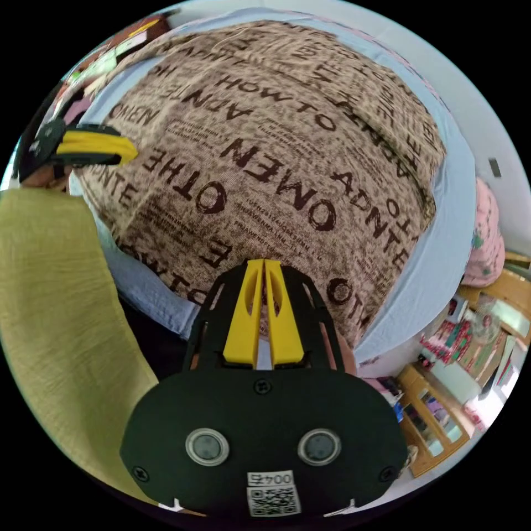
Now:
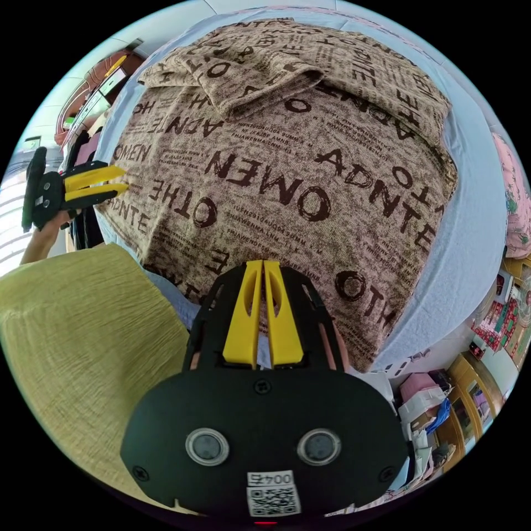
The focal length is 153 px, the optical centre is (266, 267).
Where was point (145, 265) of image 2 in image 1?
[123, 246]
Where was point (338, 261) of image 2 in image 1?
[333, 269]
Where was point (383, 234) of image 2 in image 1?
[370, 252]
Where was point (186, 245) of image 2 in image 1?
[180, 229]
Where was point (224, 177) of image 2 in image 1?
[242, 167]
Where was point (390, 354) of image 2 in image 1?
[359, 353]
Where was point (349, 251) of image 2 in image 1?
[344, 261]
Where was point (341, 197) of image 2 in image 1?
[344, 214]
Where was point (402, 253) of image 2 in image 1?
[381, 269]
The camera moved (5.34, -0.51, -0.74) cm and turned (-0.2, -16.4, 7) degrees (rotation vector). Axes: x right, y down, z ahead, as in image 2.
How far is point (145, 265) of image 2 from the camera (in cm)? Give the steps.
Match in image 1: (123, 246)
Lens distortion: too large to triangulate
Depth ≈ 19.9 cm
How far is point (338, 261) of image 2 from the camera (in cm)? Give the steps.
Match in image 1: (333, 269)
Lens distortion: small
With the camera's turn undone = (333, 269) rotated by (0.2, 16.4, -7) degrees = (394, 256)
Shift in x = 394 - 338 = 56 px
Pixels from centre = 394 - 266 = 128 px
Depth = (focal length * move right - pixels from centre * move ahead) / shift = (153 * 5.34 - 128 * (-0.74)) / 56 = (817.02 - (-94.72)) / 56 = 911.74 / 56 = 16.3 cm
